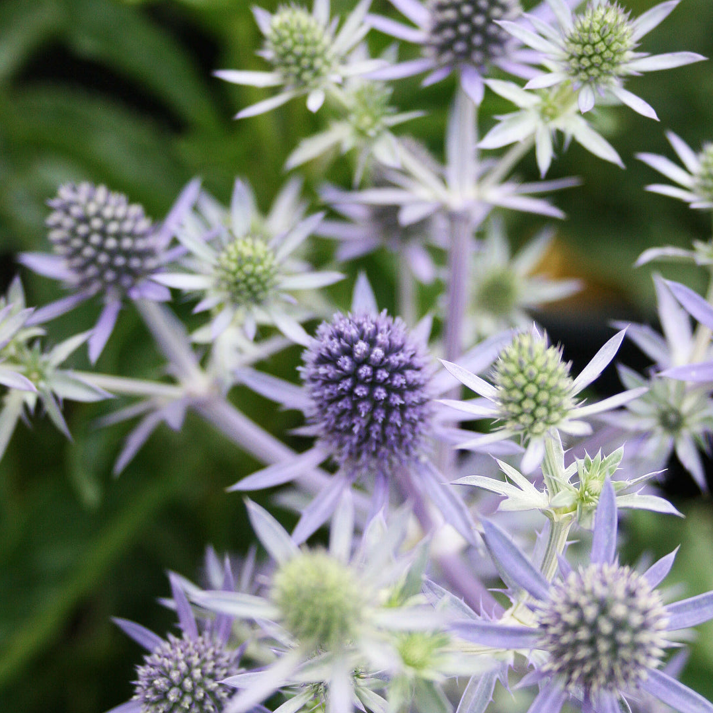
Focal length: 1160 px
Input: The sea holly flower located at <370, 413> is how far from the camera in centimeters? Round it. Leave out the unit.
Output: 12
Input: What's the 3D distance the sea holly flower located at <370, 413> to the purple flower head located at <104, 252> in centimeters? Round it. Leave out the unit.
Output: 3
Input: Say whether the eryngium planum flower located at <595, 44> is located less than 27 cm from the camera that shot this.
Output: Yep
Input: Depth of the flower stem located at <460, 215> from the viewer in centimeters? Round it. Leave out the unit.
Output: 13
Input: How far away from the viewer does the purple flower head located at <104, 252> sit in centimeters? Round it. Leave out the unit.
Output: 13
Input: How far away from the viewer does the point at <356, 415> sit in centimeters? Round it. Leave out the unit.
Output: 12
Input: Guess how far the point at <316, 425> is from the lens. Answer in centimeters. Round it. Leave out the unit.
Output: 12
